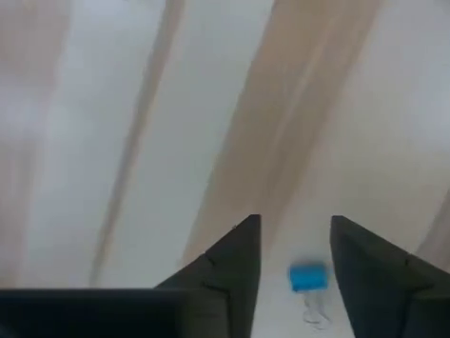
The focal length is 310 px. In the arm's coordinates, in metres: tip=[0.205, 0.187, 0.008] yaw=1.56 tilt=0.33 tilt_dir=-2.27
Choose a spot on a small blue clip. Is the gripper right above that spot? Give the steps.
Small blue clip: at (306, 277)
Spot straight below the gripper: (305, 210)
Gap right in the image ~ 0.001 m
Gap up in the image ~ -0.029 m
Image right, in the arm's axes = (cos(yaw), sin(yaw)) = (cos(1.56), sin(1.56)) = (0.011, 1.000)
Image up, in the arm's axes = (-sin(yaw), cos(yaw)) = (-1.000, 0.011)
Move = gap right * image right + gap up * image up = 0.001 * (0.011, 1.000) + (-0.029) * (-1.000, 0.011) = (0.029, 0.001) m
New position = tip + move = (0.205, 0.187) + (0.029, 0.001) = (0.234, 0.188) m
Distance to move = sqrt(0.029**2 + 0.001**2) = 0.029 m
Lined up (within 0.02 m)? 0.029 >= 0.02, so no
